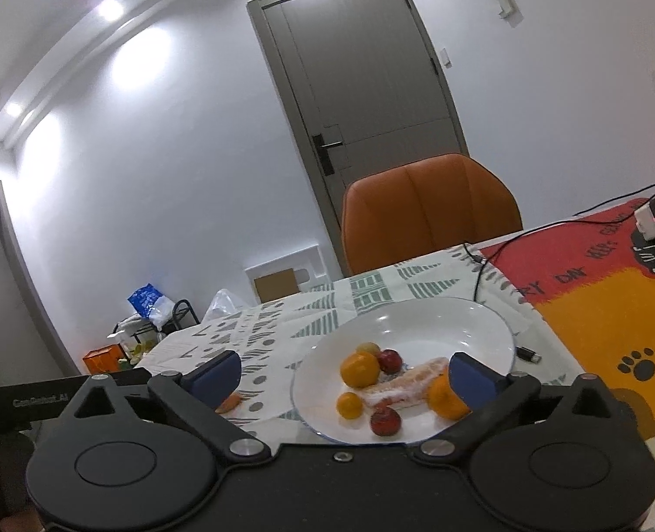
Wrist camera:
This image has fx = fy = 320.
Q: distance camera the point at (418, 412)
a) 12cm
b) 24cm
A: b
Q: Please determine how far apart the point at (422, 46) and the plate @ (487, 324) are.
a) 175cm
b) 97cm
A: a
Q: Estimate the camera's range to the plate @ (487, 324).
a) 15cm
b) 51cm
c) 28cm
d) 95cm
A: c
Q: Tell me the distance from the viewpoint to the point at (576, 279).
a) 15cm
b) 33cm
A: b
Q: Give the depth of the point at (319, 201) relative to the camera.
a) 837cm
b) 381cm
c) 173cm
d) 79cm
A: c
